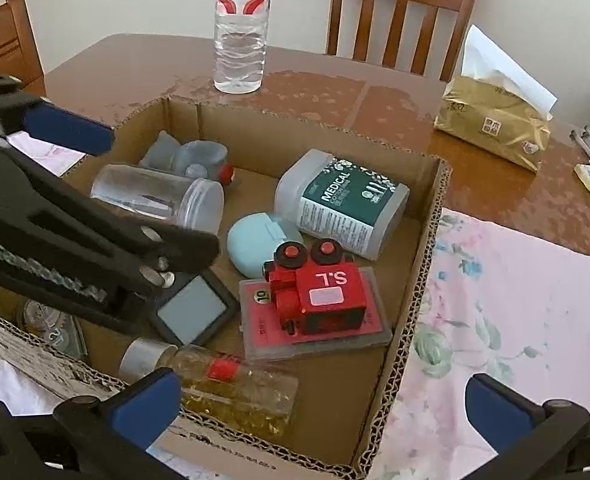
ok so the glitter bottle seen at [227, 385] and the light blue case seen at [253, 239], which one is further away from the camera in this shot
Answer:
The light blue case
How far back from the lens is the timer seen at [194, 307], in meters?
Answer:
Roughly 0.250 meters
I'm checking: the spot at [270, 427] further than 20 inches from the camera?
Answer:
No
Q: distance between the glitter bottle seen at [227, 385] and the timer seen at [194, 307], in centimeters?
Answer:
Roughly 6.5 centimeters
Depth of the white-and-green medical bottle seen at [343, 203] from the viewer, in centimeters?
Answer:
Roughly 29.7 centimeters
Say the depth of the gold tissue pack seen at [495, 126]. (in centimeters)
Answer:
Roughly 43.9 centimeters
